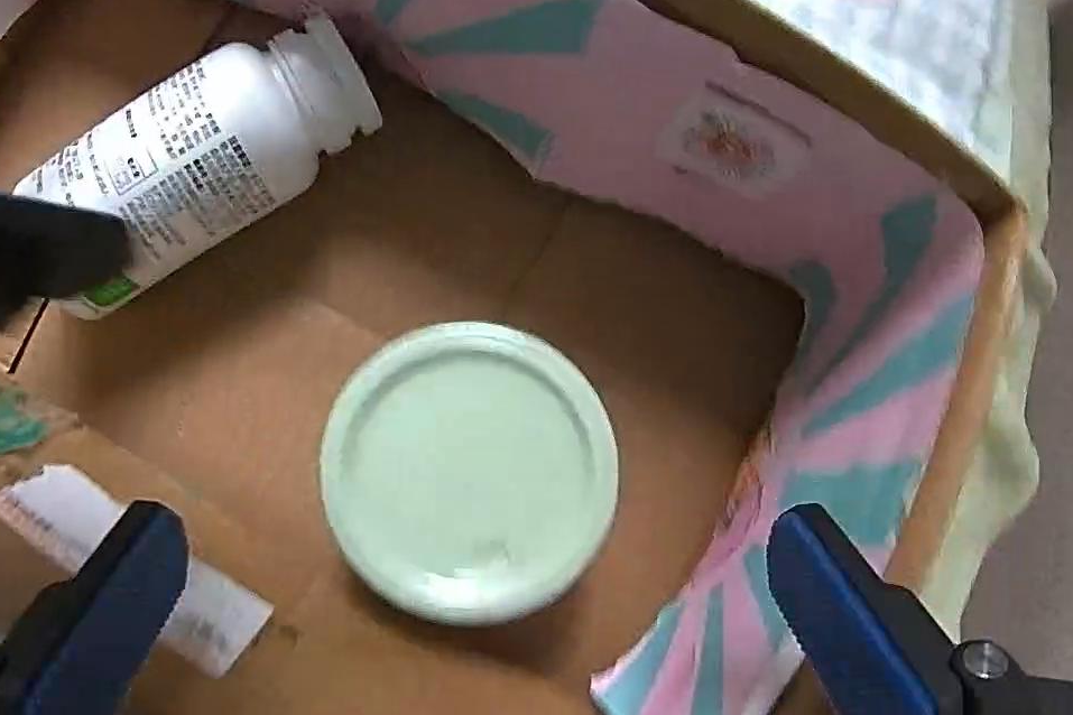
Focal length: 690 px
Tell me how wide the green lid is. I'd say 0.067 metres.
